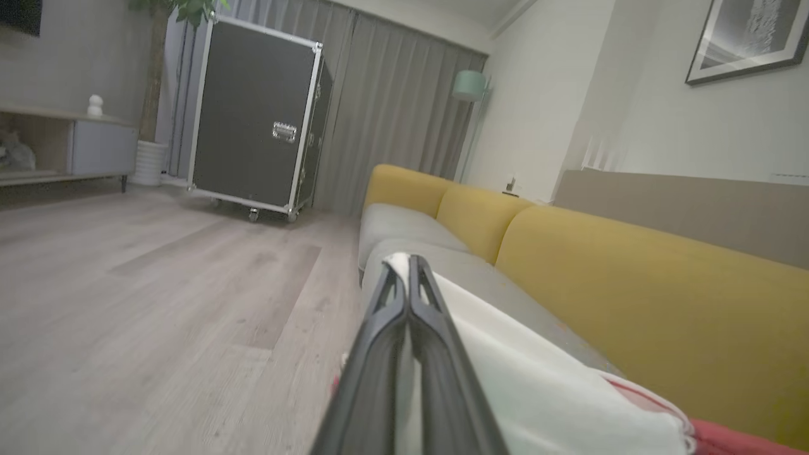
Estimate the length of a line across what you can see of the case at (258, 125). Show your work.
Physical span ≈ 117.9 cm
Edge pixels: (245, 206), (275, 30)
Span in the image = sqrt((275 - 245)^2 + (206 - 30)^2) = 179 px
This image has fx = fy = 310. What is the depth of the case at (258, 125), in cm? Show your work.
Depth = focal length * physical span / span in the image = 310 * 117.9 / 179 = 204.2 cm
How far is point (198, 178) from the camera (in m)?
2.115
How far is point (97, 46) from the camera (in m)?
1.959
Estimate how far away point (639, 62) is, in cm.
156.6
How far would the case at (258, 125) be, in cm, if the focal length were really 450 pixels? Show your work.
Depth = focal length * physical span / span in the image = 450 * 117.9 / 179 = 296.4 cm
